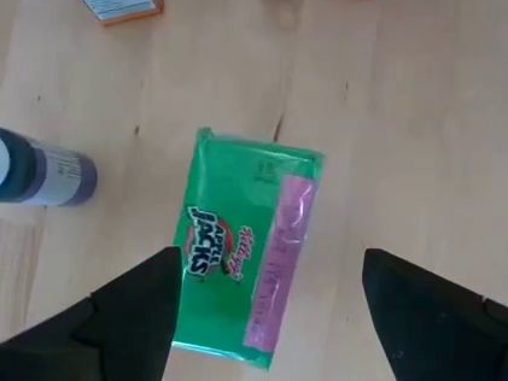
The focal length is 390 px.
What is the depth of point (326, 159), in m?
0.240
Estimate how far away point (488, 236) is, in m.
0.231
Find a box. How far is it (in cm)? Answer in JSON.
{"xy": [127, 6], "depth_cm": 23.5}
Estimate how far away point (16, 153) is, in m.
0.173
